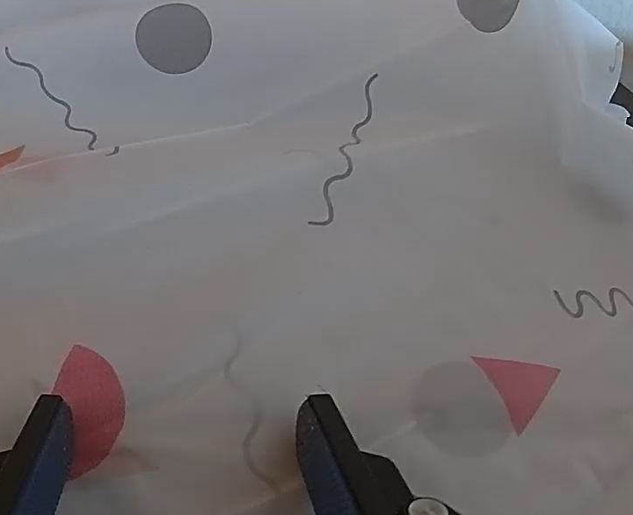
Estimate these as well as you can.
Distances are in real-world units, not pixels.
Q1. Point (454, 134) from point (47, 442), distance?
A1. Approximately 7.5 inches.

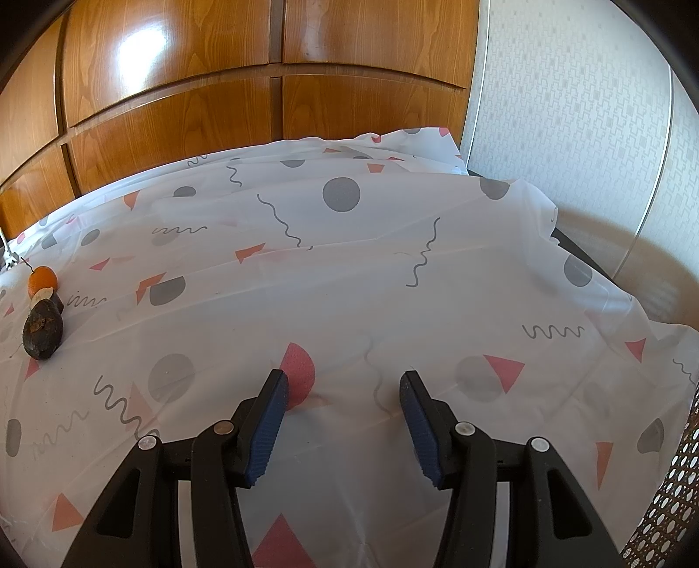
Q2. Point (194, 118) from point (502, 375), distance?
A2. Approximately 18.9 inches.

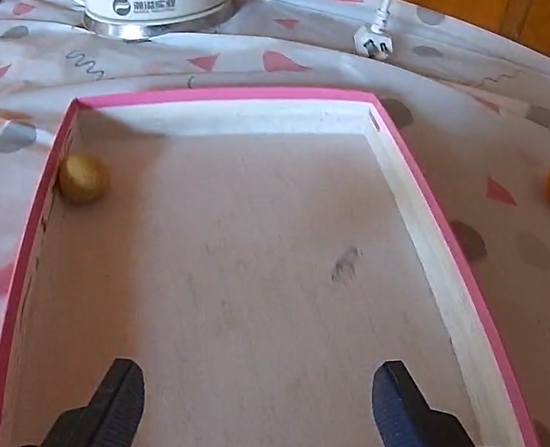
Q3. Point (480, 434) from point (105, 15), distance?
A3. Approximately 16.2 inches.

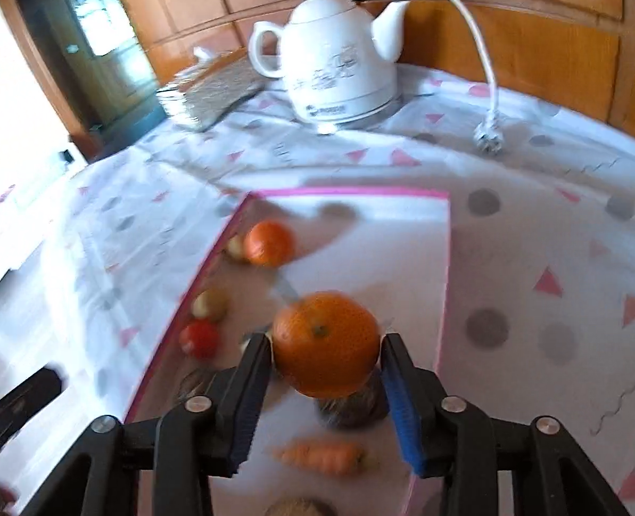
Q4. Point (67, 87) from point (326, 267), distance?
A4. Approximately 165.2 inches.

